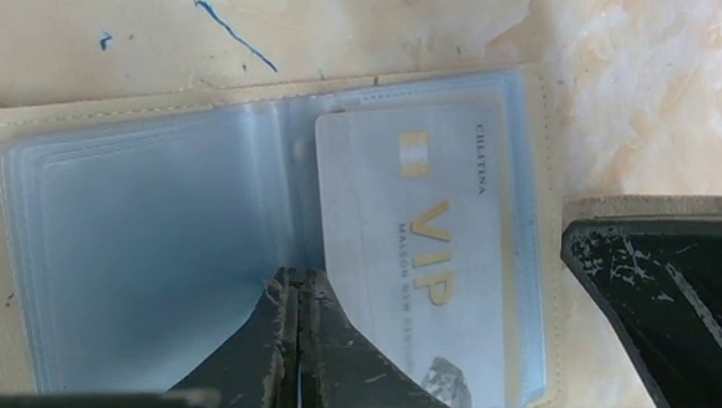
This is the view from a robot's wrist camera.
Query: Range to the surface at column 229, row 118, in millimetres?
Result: 144 millimetres or so.
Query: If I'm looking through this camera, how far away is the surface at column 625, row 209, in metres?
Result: Somewhere near 0.202 metres.
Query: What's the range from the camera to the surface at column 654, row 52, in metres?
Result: Approximately 0.213 metres.
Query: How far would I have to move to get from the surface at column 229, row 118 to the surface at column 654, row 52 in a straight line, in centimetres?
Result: ~14.5 centimetres
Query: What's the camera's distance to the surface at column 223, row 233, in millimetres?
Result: The camera is 146 millimetres from the surface at column 223, row 233.
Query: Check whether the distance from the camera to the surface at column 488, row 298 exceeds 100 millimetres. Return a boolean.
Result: True
